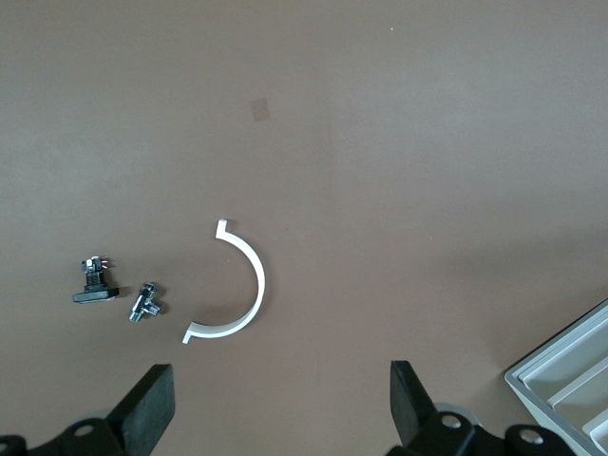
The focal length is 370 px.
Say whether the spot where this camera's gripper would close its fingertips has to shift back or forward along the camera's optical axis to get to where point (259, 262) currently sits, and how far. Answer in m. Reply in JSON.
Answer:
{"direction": "forward", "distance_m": 0.379}

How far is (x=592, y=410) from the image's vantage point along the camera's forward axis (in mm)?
468

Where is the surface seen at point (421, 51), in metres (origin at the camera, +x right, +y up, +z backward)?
(0.161, 0.253, -0.514)

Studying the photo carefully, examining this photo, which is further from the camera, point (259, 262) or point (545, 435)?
point (259, 262)

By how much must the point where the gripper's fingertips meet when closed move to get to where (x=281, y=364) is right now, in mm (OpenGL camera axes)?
(-29, -145, -411)

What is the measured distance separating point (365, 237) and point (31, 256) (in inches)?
19.42

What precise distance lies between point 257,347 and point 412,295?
25.2 cm

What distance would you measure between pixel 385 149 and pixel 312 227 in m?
0.155

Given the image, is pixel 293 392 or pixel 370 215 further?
pixel 293 392

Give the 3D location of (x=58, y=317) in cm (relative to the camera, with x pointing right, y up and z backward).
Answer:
(-37.6, -13.0, -55.3)

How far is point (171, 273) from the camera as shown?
54.9cm

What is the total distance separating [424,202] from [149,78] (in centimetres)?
42.9

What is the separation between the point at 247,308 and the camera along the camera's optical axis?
0.560m

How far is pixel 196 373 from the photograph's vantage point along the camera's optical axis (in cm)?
57.3

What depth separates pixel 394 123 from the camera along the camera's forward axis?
0.527 metres

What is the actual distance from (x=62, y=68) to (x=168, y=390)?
21.14 inches

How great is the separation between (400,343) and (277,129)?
37.5cm

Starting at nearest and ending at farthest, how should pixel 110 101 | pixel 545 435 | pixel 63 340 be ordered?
pixel 545 435, pixel 110 101, pixel 63 340

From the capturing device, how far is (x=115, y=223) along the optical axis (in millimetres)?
535

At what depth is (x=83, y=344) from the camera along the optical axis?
0.560 metres

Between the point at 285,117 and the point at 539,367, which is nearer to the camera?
the point at 285,117

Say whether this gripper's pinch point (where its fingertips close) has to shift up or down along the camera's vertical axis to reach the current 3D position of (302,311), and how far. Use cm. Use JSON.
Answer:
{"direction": "down", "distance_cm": 5.8}

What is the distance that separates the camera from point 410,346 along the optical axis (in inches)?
22.73

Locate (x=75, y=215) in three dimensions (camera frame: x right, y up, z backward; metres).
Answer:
(-0.337, 0.025, -0.531)

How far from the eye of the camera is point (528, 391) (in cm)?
53.6

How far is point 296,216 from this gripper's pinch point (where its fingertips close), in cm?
38.7

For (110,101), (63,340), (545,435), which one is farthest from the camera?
(63,340)
